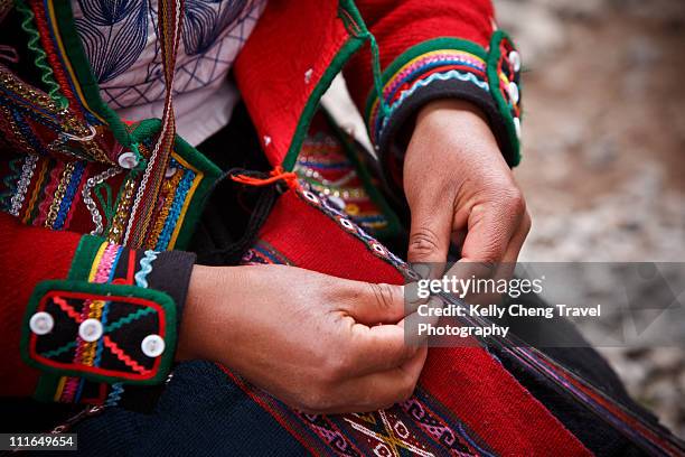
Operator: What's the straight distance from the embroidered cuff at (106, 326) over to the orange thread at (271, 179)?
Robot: 15.5cm
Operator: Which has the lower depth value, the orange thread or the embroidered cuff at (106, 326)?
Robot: the embroidered cuff
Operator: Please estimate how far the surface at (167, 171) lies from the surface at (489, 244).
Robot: 20.8cm
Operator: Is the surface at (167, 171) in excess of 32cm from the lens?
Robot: yes
